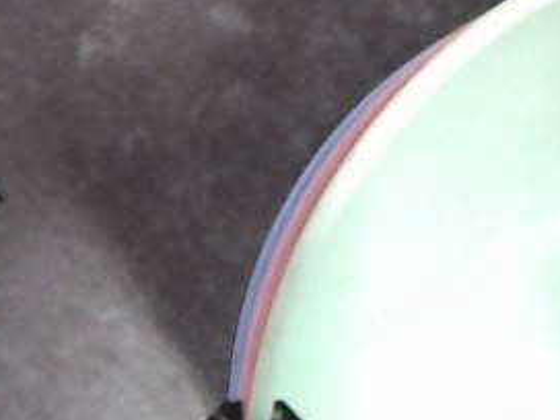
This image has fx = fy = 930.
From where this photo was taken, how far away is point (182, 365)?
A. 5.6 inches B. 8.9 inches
B. 8.9 inches

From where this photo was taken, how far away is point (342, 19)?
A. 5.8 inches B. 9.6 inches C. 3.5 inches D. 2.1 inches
B. 9.6 inches

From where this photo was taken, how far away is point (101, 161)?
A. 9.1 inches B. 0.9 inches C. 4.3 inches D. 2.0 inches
A. 9.1 inches

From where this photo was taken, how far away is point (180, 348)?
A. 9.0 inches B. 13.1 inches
A. 9.0 inches

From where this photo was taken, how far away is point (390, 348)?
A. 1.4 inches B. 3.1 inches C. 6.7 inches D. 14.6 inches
C. 6.7 inches

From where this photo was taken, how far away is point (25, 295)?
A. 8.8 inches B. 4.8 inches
A. 8.8 inches

